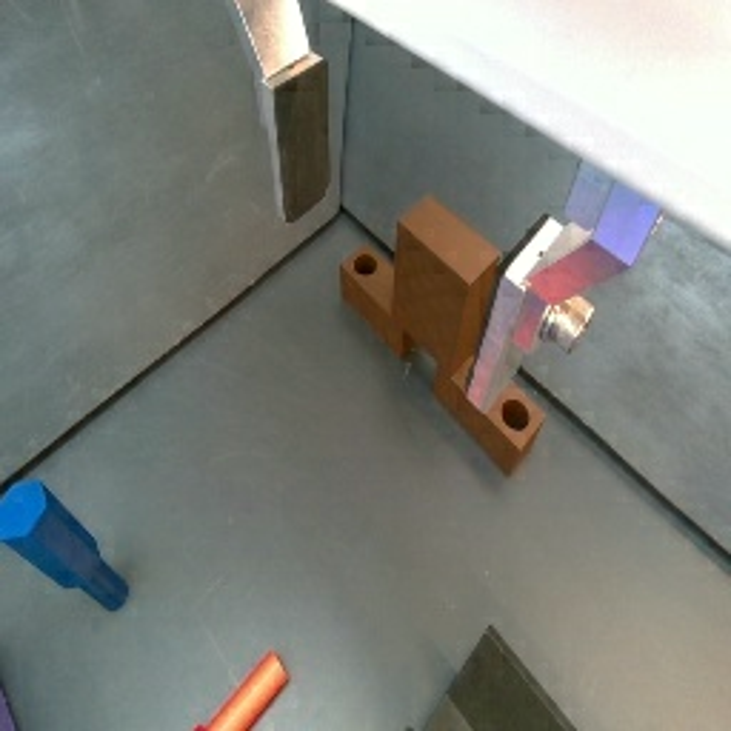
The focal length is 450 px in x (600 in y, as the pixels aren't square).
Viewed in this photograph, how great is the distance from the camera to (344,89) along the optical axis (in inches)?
16.97

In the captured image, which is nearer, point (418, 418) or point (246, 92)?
point (418, 418)

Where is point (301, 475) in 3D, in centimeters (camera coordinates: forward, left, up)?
(31.6, 3.9, -5.7)

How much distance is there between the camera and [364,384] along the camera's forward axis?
35.3 cm

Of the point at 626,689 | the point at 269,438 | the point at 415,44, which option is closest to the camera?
the point at 415,44

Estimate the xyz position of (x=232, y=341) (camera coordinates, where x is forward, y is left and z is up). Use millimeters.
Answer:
(372, 103, 17)

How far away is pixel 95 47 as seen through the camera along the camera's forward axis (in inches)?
12.67

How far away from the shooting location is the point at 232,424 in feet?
1.101

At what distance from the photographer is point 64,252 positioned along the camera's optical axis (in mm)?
318

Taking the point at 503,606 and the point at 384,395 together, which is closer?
the point at 503,606

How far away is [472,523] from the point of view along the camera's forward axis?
300 mm

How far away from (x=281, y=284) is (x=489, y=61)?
1.127 feet

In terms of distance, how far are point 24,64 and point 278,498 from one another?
28.1cm

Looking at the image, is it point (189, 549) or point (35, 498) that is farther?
point (189, 549)

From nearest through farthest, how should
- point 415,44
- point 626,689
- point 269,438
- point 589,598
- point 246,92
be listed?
point 415,44
point 626,689
point 589,598
point 269,438
point 246,92

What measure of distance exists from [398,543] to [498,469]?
0.084 meters

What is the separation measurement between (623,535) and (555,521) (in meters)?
0.045

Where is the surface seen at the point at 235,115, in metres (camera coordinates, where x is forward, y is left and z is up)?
(0.377, 0.103, 0.161)

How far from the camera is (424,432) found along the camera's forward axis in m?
0.333

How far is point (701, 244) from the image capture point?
0.292 meters

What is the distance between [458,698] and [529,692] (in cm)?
4.1

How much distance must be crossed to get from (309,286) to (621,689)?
0.310m

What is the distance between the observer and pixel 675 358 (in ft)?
0.977
